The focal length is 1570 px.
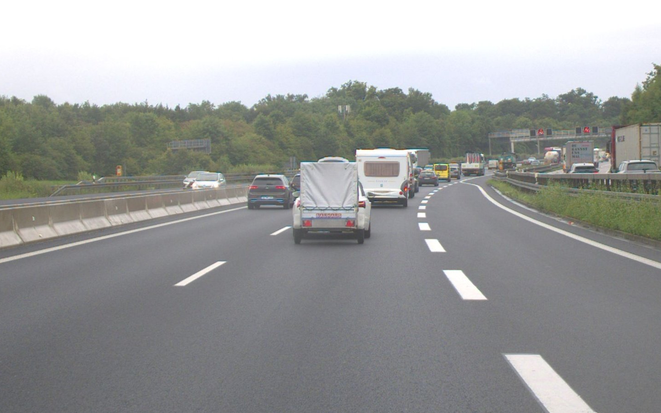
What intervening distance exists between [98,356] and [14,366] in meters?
0.99

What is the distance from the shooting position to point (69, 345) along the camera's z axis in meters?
14.1

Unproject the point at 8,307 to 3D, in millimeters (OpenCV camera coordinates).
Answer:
(-3697, 1147, 18109)

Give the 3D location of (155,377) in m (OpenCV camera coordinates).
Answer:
(-1.33, 1.29, 11.95)

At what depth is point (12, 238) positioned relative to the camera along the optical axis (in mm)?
31694

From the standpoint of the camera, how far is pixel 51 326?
52.0 feet

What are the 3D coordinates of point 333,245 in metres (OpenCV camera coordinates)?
(0.06, 0.82, 33.41)

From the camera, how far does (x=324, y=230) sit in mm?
34268

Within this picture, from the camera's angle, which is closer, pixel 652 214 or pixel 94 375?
pixel 94 375

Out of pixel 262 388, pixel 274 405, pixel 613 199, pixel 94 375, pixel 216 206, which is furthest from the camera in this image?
pixel 216 206

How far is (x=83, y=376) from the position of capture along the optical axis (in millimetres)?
11917

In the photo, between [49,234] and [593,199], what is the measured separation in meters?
22.3

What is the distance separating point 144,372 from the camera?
477 inches

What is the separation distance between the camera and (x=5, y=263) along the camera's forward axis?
26830mm

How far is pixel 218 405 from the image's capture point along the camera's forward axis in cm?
1041

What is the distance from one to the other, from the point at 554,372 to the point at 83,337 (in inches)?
195

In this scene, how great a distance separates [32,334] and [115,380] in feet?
11.2

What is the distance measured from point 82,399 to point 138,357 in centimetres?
235

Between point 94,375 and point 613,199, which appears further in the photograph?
point 613,199

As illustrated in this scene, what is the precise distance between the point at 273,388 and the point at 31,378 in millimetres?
1912

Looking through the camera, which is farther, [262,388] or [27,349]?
[27,349]

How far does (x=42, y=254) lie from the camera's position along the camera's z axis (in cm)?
2947

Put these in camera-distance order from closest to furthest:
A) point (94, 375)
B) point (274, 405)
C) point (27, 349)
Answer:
1. point (274, 405)
2. point (94, 375)
3. point (27, 349)
